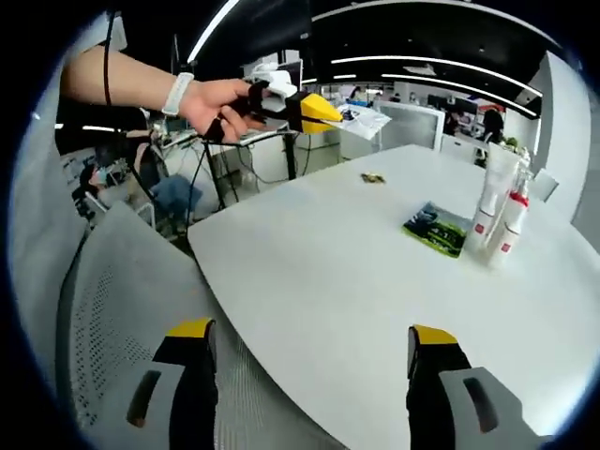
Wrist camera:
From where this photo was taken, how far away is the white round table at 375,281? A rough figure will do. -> The camera is 24 centimeters from the white round table at 375,281.
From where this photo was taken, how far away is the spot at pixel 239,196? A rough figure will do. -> The camera is 188 centimeters from the spot at pixel 239,196.
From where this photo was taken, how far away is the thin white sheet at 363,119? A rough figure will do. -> The camera is 19 centimeters from the thin white sheet at 363,119.
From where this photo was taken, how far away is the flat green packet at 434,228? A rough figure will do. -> The camera is 31 centimeters from the flat green packet at 434,228.
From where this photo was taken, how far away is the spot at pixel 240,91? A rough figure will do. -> The camera is 20 centimeters from the spot at pixel 240,91.
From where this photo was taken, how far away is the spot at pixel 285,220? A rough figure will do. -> The camera is 36 centimeters from the spot at pixel 285,220.
